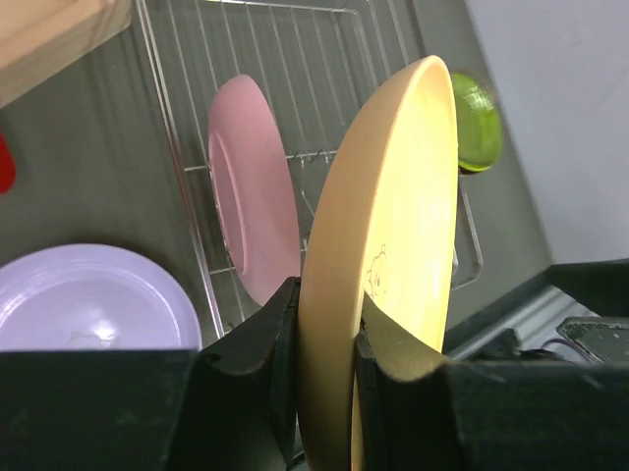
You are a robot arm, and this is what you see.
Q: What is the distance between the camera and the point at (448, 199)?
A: 23.3cm.
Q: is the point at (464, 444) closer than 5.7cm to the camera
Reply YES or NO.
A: YES.
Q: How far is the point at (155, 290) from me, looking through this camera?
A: 37.1cm.
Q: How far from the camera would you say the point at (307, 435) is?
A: 6.2cm.
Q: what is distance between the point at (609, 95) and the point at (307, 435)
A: 73.4cm.
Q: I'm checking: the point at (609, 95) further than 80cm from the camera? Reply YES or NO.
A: NO.
